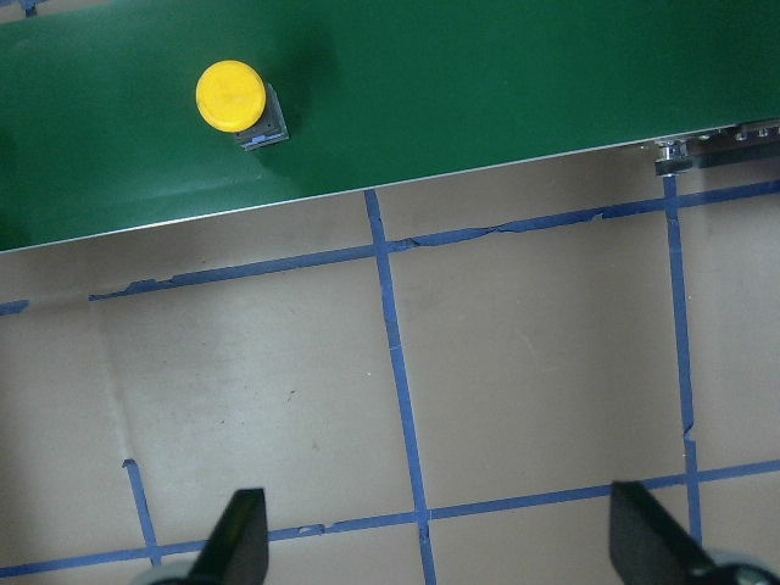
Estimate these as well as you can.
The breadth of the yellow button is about 4.0 centimetres.
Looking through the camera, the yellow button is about 33.6 centimetres away.
